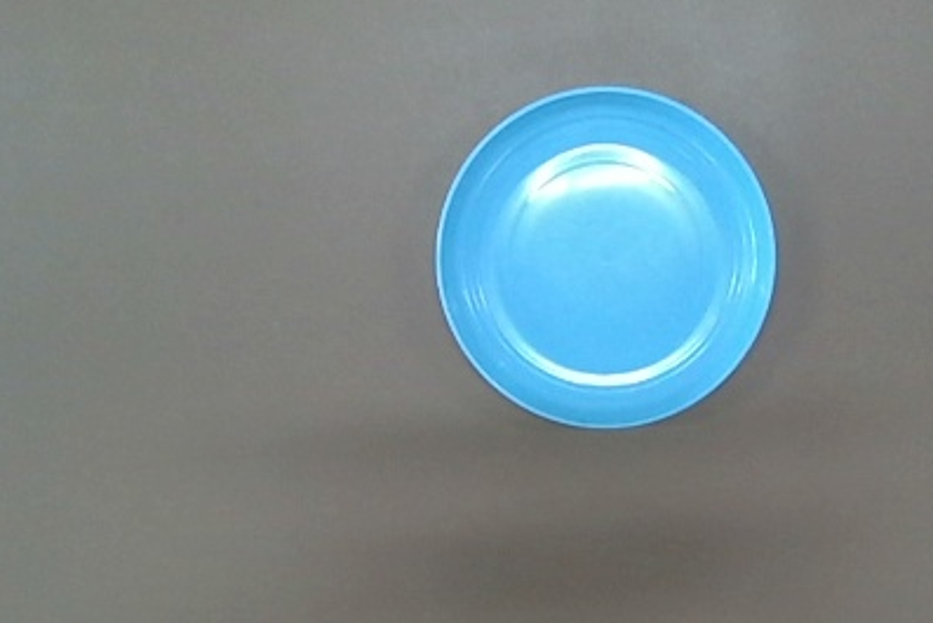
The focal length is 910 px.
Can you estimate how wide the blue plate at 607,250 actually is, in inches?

The physical width of the blue plate at 607,250 comes out to 7.7 inches.

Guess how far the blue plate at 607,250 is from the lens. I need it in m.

Looking through the camera, the blue plate at 607,250 is about 0.543 meters away.

